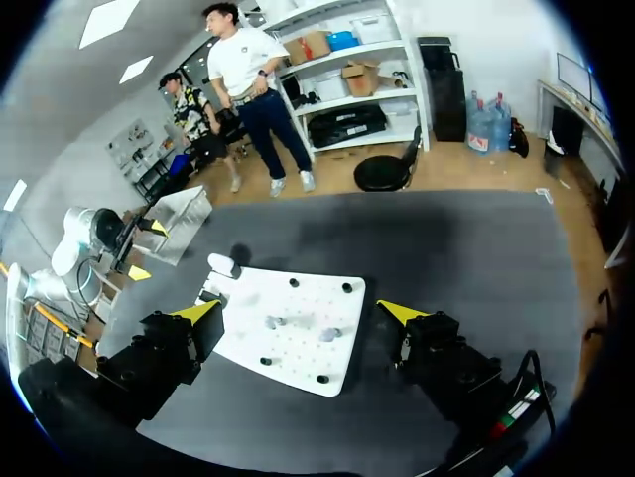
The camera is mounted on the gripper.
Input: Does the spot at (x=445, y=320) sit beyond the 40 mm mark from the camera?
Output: yes
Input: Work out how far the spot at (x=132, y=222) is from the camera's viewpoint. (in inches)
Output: 12.9 in
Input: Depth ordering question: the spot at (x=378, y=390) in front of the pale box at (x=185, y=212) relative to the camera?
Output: yes
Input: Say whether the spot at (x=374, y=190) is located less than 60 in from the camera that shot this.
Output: yes
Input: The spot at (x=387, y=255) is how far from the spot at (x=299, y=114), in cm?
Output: 181.8 cm
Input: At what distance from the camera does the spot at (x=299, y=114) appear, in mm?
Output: 1717 mm
